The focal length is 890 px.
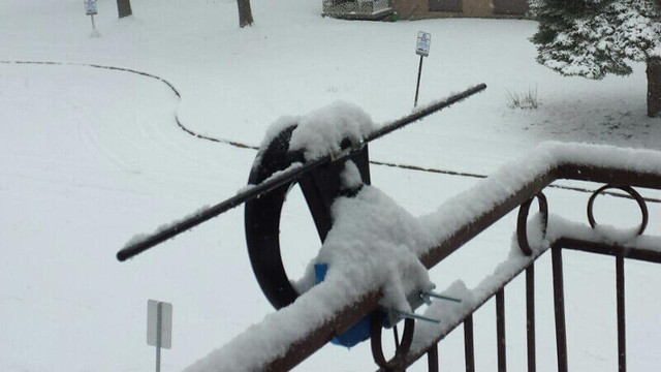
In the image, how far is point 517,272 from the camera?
2.30 m

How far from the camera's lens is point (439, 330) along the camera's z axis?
6.20ft

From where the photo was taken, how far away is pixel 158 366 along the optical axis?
7152 millimetres

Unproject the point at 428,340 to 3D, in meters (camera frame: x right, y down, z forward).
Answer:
(0.20, 0.32, 1.85)

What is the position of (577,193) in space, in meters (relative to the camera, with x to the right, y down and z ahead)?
(3.77, 0.12, 13.52)

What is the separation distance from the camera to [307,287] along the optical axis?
167cm

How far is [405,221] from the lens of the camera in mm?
1699

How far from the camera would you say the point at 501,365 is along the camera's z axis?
231 centimetres

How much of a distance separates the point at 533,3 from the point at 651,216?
18.8 ft

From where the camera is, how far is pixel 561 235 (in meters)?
2.52

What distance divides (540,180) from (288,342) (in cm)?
115

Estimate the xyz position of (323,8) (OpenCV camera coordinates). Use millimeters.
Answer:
(-227, -5987, 29953)

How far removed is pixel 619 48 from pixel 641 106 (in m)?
2.99

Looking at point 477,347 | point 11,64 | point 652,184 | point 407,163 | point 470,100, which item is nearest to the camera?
point 652,184

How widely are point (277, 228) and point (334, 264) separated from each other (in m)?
0.12

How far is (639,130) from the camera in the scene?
16766 mm

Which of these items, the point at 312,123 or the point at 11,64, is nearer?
the point at 312,123

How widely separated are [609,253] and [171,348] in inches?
294

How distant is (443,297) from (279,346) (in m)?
0.53

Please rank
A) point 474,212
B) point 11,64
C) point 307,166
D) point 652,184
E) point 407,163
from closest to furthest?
point 307,166 → point 474,212 → point 652,184 → point 407,163 → point 11,64

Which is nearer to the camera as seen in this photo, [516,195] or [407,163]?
[516,195]

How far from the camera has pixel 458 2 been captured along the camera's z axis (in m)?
29.0

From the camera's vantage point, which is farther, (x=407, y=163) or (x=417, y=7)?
(x=417, y=7)
